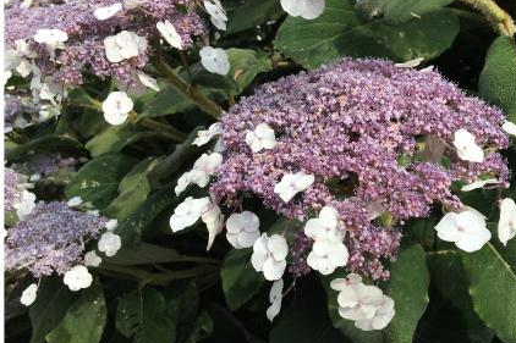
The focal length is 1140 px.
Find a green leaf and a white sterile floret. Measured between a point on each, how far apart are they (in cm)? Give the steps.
Green leaf: pixel (360, 32), depth ≈ 70.9 cm
White sterile floret: pixel (464, 230), depth ≈ 54.3 cm
Difference in the image plane ≈ 12.2 cm
Depth difference = 70.9 - 54.3 = 16.6 cm
Straight-line distance = √(difference in the image plane² + depth difference²) = √(12.2² + 16.6²) = 20.6 cm
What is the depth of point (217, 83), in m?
0.751
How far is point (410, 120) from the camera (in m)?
0.559
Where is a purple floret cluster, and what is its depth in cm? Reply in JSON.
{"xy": [358, 150], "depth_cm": 54.1}
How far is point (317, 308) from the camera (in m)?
0.675
